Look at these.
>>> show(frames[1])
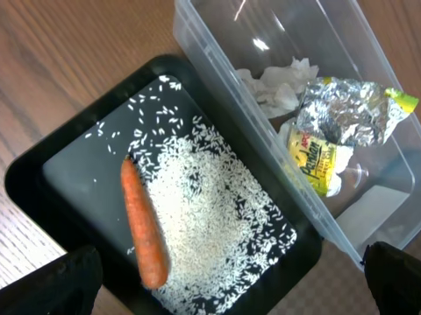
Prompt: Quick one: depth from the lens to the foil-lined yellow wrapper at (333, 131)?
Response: 276 mm

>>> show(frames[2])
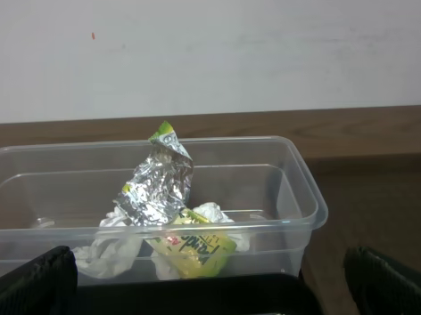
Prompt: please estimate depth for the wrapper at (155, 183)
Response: 286 mm

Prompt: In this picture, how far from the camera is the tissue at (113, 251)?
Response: 212 mm

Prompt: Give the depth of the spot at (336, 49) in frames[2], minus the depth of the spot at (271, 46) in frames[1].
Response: 236 mm

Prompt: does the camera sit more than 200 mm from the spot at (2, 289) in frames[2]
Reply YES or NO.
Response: NO

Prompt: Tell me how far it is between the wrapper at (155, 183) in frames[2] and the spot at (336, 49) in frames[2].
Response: 466 mm

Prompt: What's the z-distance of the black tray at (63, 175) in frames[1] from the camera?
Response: 281 mm

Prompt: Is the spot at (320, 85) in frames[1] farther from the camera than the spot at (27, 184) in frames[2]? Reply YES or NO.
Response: NO

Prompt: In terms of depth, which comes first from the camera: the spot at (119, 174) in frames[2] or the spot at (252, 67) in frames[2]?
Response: the spot at (119, 174) in frames[2]

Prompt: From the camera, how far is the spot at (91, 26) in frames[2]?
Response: 528 mm

